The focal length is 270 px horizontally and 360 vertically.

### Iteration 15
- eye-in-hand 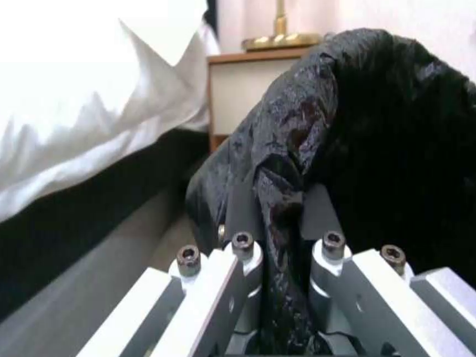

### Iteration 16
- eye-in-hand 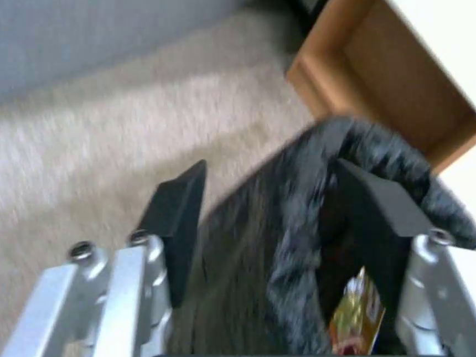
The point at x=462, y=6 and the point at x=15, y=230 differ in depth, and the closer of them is the point at x=15, y=230.
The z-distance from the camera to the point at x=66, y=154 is 37.1cm.
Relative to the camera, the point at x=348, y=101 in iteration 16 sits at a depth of 75.8cm.
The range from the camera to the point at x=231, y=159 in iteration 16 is 52.0cm.
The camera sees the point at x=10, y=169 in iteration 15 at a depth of 32.2cm.
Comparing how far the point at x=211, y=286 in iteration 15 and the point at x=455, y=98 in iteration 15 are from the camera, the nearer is the point at x=211, y=286 in iteration 15.
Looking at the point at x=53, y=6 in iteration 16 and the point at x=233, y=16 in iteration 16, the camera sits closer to the point at x=53, y=6 in iteration 16.
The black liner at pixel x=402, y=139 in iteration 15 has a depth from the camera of 17.5cm.
